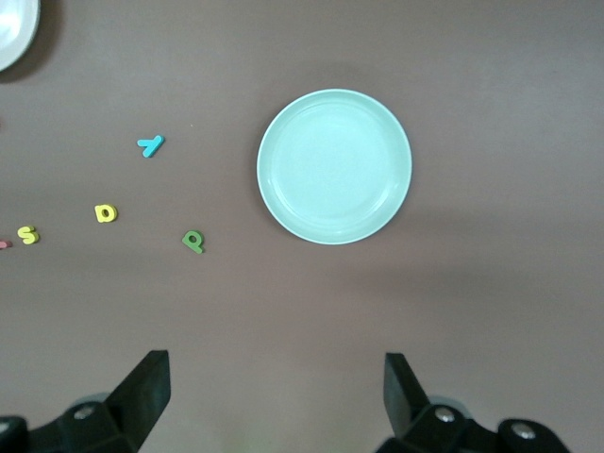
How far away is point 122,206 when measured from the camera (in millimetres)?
507

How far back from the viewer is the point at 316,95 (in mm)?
450

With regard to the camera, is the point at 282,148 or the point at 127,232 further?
the point at 127,232

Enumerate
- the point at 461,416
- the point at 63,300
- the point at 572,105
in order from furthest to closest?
the point at 63,300, the point at 572,105, the point at 461,416

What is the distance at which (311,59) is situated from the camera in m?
0.459

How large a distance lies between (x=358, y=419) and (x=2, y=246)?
1.961ft

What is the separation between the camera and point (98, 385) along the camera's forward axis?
583 mm

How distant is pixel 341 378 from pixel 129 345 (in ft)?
1.099

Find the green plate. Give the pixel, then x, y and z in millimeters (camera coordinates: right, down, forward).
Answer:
[334, 166], at (40, -82, 489)

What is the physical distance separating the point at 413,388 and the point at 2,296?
649 mm

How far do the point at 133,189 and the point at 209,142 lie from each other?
12.6 centimetres

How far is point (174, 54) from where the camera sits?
0.457 metres

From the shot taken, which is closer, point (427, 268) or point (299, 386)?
point (427, 268)

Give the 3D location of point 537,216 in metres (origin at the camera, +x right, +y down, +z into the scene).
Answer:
(0.328, -0.016, 0.510)

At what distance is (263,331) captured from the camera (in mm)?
557

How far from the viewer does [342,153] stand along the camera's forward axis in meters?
0.484

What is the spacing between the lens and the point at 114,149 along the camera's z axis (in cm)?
48.7

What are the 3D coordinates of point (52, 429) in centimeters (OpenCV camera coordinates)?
(-7.1, 5.7, 10.1)
